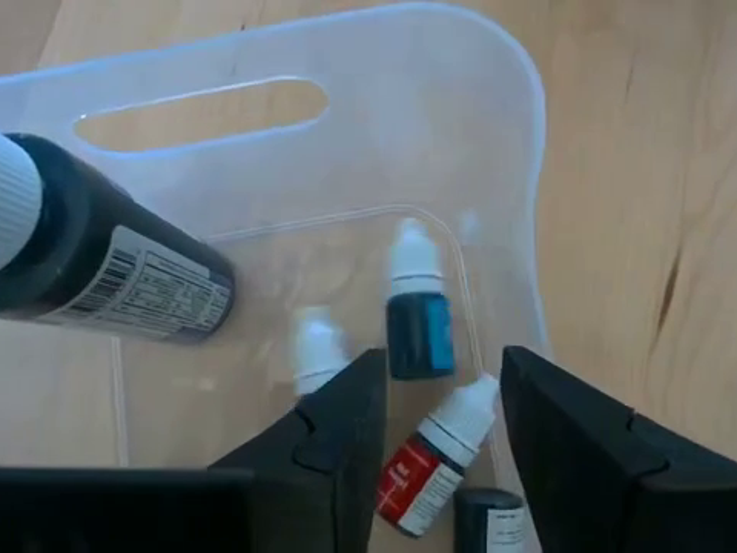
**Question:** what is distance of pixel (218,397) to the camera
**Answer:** 16.3 centimeters

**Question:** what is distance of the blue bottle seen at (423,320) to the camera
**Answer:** 14.6 centimeters

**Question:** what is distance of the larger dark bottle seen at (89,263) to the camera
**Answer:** 9.4 centimeters

